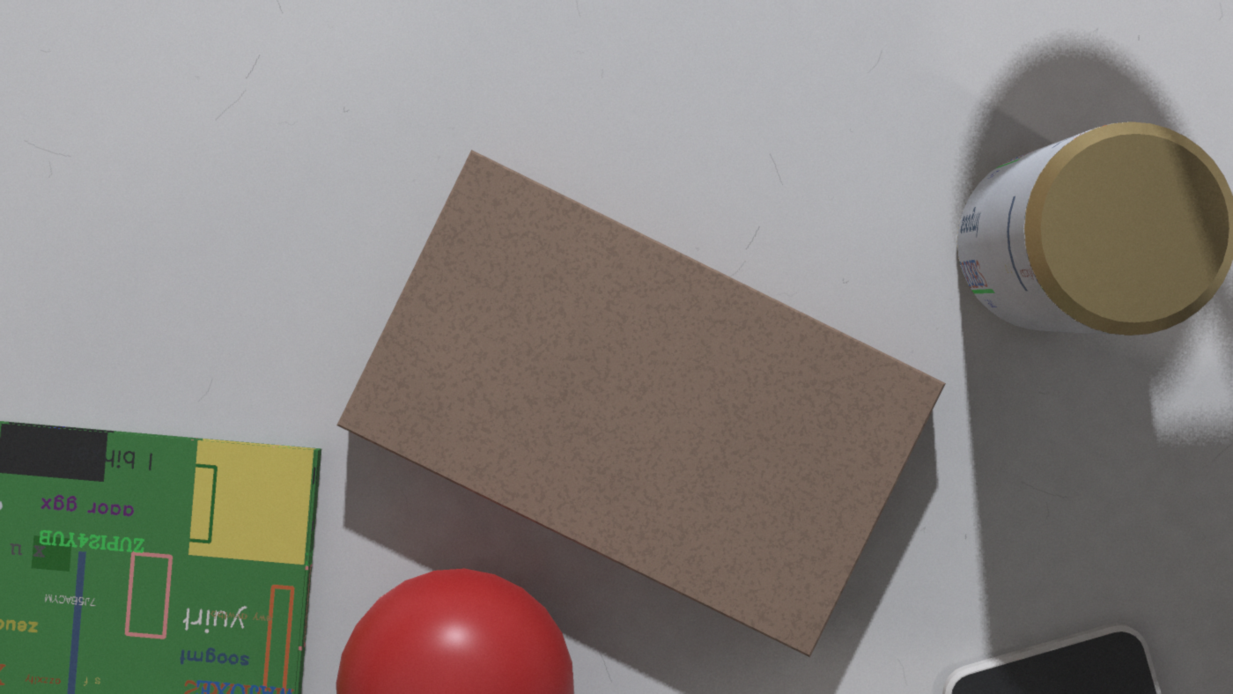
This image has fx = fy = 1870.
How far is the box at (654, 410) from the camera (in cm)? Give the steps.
Physical size ≈ 18.7 cm
Edges: (404, 287), (877, 520)
Apparent size = √((877 - 404)² + (520 - 287)²) = 527 px
Depth = focal length · physical size / apparent size = 1870 · 18.7 / 527 = 66.4 cm
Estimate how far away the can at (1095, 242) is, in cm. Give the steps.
Physical size ≈ 6.3 cm
Edges: (1095, 128), (1095, 333)
Apparent size = 333 - 128 = 205 px
Depth = focal length · physical size / apparent size = 1870 · 6.3 / 205 = 57.5 cm
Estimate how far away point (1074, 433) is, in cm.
69.8
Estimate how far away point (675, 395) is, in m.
0.66
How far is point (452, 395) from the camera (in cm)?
66.4
